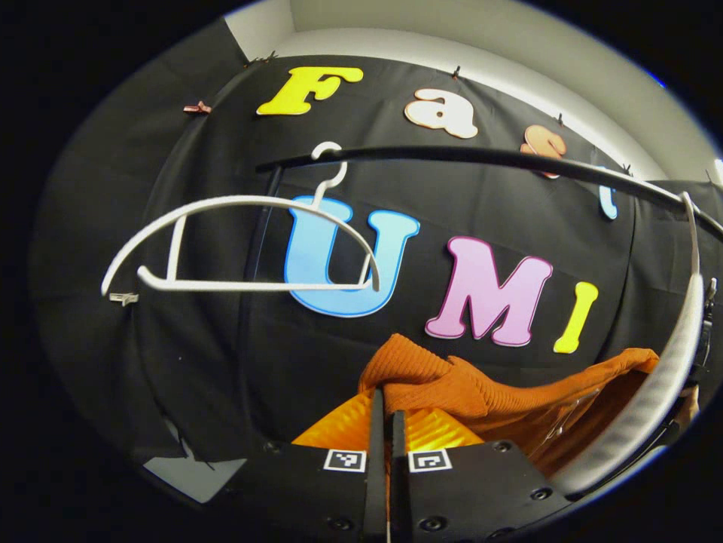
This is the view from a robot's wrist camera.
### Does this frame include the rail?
yes

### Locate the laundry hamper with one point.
No laundry hamper in view, so I can't say.

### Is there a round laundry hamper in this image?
no

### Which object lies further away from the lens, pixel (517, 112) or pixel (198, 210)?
pixel (517, 112)

